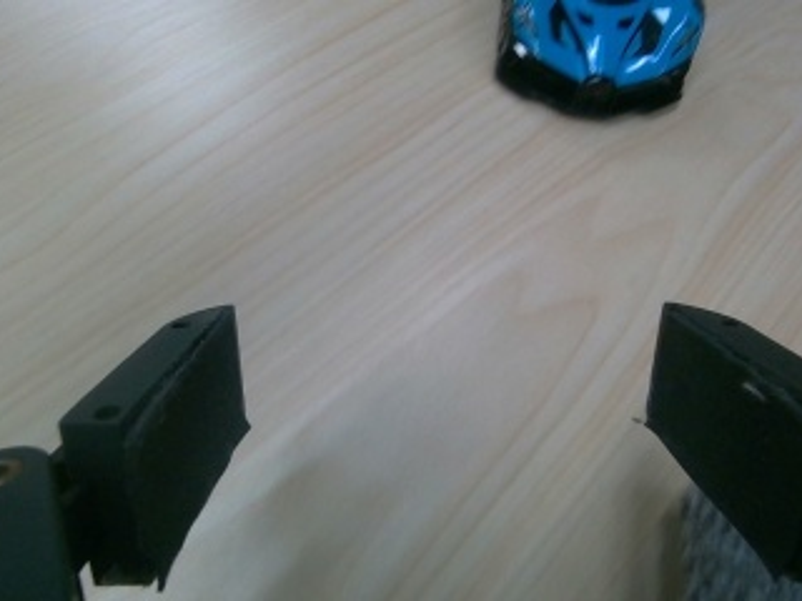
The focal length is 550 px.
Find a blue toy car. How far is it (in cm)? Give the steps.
Pixel: (595, 56)
Edge pixels: (499, 56), (692, 56)
Span in the image = 692 - 499 = 193 px
Actual span ~ 6.4 cm
Depth = focal length * actual span / span in the image = 550 * 6.4 / 193 = 18.2 cm
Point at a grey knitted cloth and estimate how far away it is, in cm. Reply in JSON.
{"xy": [728, 577], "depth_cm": 10.9}
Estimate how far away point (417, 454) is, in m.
0.138
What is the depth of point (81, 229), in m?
0.164
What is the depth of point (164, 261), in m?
0.160
